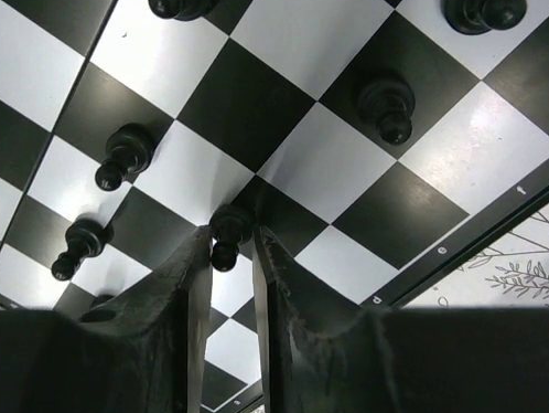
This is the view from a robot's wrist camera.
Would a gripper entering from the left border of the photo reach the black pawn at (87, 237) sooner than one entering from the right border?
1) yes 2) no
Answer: 1
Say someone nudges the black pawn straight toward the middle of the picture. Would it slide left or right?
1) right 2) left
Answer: 1
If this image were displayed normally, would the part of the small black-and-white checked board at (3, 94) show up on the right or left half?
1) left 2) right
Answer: 1
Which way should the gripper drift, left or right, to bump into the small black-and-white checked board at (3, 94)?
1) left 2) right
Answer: 1
